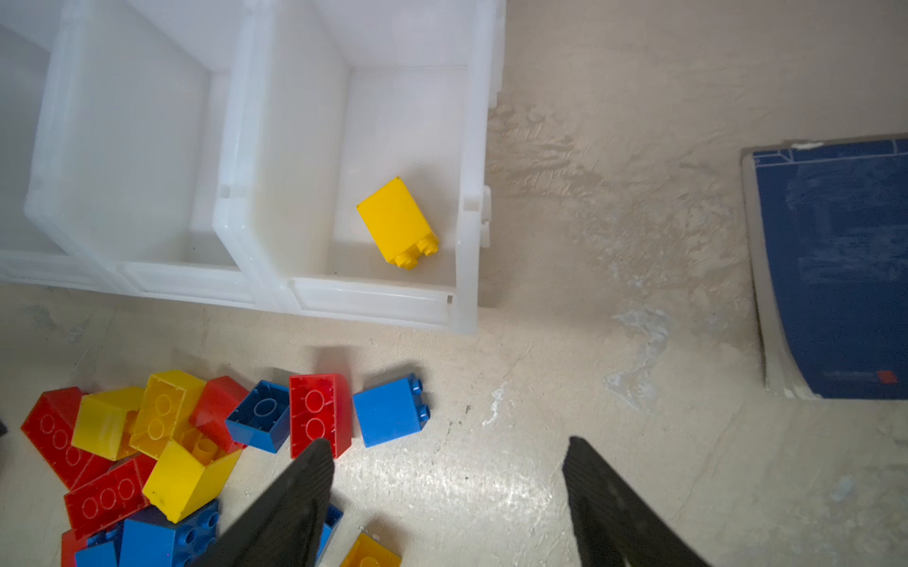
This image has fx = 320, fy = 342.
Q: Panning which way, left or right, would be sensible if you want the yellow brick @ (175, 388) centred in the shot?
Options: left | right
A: left
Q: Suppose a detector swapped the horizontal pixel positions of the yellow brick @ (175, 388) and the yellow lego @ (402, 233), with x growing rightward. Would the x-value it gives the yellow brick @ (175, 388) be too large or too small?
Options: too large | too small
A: too large
